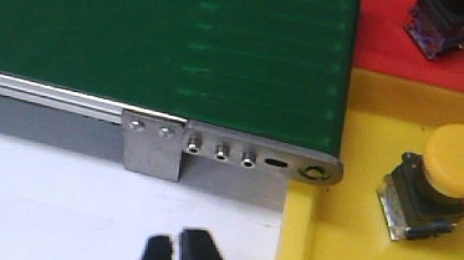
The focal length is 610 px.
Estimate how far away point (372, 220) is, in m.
0.351
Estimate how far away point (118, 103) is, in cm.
30.4
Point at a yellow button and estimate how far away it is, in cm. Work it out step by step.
Pixel: (462, 159)
Edges: (463, 125), (463, 197)
Size in pixels = 197 - 125 = 72 px
True size ≈ 3.6 cm
Distance from the camera = focal length * true size / size in pixels = 610 * 3.6 / 72 = 30.5 cm
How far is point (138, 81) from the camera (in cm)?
31.1
